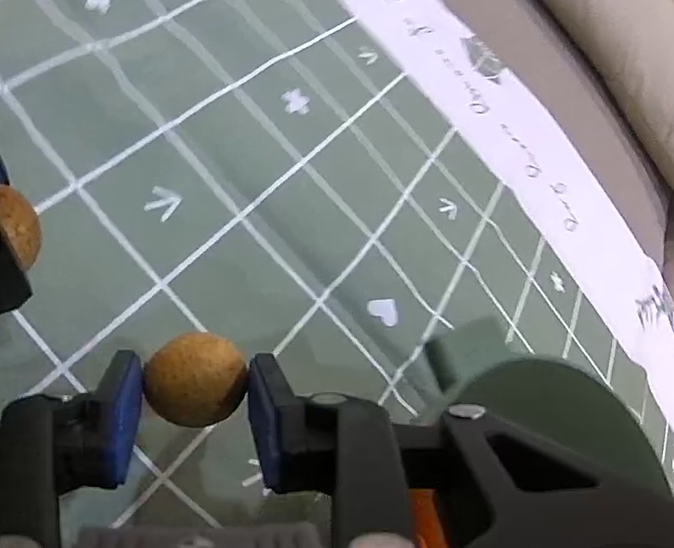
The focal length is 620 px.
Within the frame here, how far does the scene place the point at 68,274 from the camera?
199 mm

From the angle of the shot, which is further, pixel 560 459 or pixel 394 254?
pixel 394 254

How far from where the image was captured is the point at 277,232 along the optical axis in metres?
0.264

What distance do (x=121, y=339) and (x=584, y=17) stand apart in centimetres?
59.5

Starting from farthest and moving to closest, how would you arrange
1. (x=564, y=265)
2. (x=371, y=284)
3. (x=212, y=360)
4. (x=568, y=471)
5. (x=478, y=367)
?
(x=564, y=265)
(x=371, y=284)
(x=478, y=367)
(x=212, y=360)
(x=568, y=471)

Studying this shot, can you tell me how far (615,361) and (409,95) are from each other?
230 millimetres

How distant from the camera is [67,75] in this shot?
0.229 metres

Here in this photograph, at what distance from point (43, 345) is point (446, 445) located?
140 millimetres

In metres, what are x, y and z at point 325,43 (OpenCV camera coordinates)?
(-0.004, -0.132, 0.354)

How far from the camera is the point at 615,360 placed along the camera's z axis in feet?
1.360

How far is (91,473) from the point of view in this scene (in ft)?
0.303

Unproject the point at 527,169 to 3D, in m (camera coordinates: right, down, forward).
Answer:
(0.142, -0.073, 0.448)

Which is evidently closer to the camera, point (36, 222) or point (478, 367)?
point (36, 222)

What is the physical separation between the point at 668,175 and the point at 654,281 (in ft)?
0.596

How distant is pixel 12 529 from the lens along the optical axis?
0.190 feet

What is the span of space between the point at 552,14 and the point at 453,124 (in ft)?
1.104

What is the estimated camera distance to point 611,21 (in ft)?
1.954

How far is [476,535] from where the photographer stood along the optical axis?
0.245 feet

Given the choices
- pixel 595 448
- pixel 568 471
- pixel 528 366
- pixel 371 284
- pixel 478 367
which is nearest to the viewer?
pixel 568 471

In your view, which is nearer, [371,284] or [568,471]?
[568,471]

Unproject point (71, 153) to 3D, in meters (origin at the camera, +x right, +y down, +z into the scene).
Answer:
(-0.097, -0.044, 0.217)

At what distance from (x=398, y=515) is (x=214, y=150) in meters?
0.216

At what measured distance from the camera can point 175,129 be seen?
0.832 feet
